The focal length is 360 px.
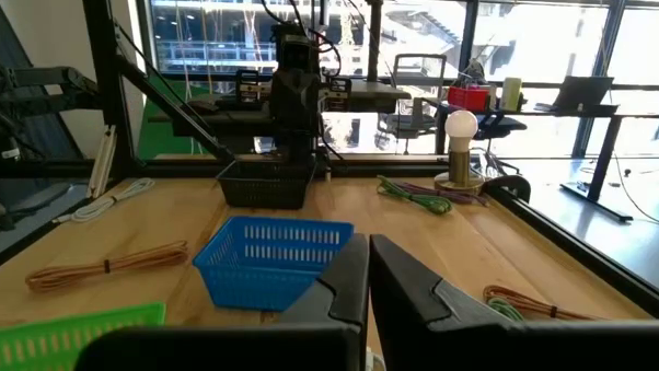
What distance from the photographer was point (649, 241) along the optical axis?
234.4cm

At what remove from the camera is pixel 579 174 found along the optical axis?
3550mm

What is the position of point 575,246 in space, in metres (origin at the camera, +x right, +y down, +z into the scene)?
(0.341, 0.085, 0.477)

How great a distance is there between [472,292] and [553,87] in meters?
4.462

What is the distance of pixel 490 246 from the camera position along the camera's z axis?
19.63 inches

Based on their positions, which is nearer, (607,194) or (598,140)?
(607,194)

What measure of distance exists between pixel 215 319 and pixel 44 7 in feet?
11.859

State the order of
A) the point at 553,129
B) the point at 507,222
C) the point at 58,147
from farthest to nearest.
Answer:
the point at 553,129
the point at 58,147
the point at 507,222

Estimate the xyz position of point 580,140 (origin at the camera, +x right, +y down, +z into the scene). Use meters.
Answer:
(2.904, -0.519, 3.986)

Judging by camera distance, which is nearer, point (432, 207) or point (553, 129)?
point (432, 207)

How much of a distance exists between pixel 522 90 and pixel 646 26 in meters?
2.723

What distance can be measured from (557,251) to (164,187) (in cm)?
67.9

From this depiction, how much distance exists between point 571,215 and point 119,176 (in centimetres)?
311.9

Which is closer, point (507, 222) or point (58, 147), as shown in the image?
point (507, 222)

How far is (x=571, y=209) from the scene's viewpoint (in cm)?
286.4

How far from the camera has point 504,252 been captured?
1.594ft

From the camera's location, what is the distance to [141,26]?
11.056ft

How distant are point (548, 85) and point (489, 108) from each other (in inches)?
86.70

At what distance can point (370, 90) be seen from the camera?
2.052ft

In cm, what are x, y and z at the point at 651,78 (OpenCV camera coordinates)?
(370.8, -123.5, 394.5)

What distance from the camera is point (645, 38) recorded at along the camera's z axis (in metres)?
3.800

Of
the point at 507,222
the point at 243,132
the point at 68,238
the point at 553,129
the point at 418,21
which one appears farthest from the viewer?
the point at 553,129

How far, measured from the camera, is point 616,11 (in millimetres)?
3708
